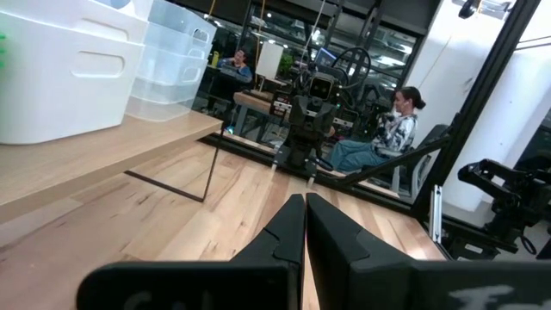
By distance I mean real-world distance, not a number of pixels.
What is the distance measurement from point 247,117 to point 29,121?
7.578 feet

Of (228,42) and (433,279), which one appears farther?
(228,42)

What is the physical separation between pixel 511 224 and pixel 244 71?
2.909 m

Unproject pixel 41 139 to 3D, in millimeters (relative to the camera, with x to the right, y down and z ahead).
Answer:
(-161, -12, 187)

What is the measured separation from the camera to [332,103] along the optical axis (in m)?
0.595

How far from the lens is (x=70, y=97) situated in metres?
0.194

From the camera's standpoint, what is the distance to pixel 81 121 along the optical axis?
21.5 centimetres

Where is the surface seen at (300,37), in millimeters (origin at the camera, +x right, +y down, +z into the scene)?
(280, -1476, 3410)

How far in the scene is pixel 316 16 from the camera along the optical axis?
3.341 meters

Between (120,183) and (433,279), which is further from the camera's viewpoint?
(120,183)

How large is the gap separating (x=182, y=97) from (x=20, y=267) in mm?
237

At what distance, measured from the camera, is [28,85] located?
0.164 metres

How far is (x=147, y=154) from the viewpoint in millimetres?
245

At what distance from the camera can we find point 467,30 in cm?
340.0

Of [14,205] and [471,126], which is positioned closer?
[14,205]

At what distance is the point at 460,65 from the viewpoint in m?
3.474

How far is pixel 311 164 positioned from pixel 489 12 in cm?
394.8

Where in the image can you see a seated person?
[392,129]
